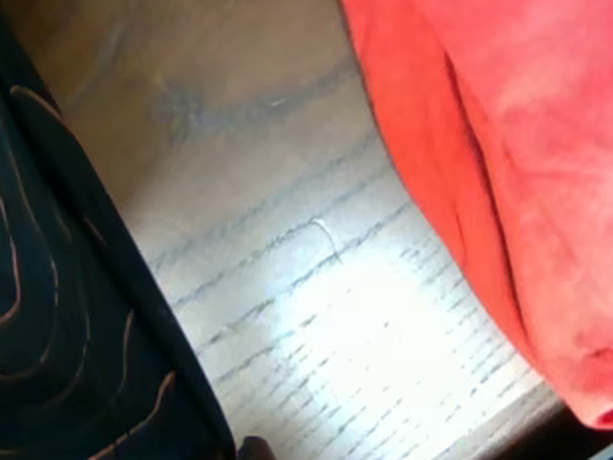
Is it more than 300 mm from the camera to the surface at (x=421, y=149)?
nope
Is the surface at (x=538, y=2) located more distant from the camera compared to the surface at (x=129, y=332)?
nope
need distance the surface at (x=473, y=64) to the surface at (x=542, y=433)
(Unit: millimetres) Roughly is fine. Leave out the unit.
160
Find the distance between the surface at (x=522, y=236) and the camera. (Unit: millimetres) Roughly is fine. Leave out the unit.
216
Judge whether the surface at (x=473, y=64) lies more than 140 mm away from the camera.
yep
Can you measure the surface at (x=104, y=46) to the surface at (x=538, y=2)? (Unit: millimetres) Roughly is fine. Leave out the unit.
124
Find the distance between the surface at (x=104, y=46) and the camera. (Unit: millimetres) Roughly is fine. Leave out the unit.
186
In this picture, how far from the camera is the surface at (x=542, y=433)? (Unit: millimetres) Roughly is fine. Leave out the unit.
272
